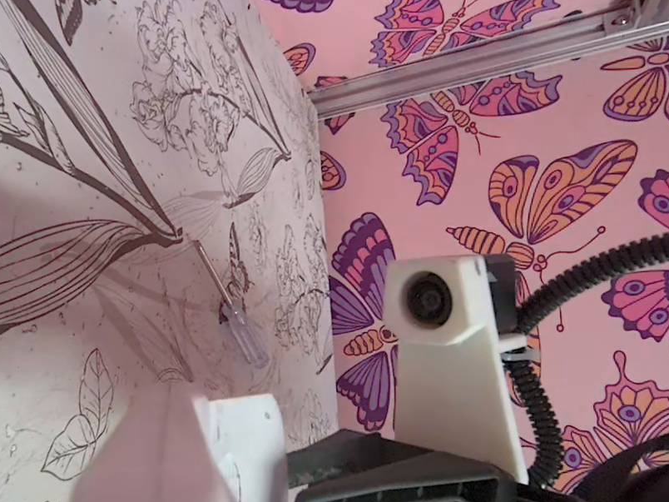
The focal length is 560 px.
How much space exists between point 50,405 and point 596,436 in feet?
2.352

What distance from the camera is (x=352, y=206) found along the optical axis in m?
0.901

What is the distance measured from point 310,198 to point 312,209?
1.5 centimetres

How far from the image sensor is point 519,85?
88.5 cm

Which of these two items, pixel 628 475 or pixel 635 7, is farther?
pixel 635 7

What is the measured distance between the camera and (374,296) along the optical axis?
0.869 m

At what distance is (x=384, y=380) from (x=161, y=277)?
1.821 ft

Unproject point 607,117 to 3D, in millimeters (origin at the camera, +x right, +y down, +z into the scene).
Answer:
(320, -152, 853)

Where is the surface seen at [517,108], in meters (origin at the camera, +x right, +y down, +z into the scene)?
(0.227, -0.176, 0.880)

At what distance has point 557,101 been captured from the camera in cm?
87.0

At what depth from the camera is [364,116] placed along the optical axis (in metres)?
0.924

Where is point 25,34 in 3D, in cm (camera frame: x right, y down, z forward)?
(-14.2, -9.5, 23.8)

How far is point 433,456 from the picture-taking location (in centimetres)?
21.0

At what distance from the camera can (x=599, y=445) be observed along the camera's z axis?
2.567 ft

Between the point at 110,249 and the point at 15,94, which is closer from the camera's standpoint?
the point at 15,94

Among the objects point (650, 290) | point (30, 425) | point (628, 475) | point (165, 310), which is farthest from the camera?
point (650, 290)

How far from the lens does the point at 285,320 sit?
601 mm

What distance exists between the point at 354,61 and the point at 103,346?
0.667m

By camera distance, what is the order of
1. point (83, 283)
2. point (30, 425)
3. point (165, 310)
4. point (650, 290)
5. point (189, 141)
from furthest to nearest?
point (650, 290) → point (189, 141) → point (165, 310) → point (83, 283) → point (30, 425)

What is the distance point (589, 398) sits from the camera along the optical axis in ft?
2.605

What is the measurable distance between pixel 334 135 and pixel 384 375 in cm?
35.3

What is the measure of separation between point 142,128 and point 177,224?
0.213ft

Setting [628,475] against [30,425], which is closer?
[30,425]
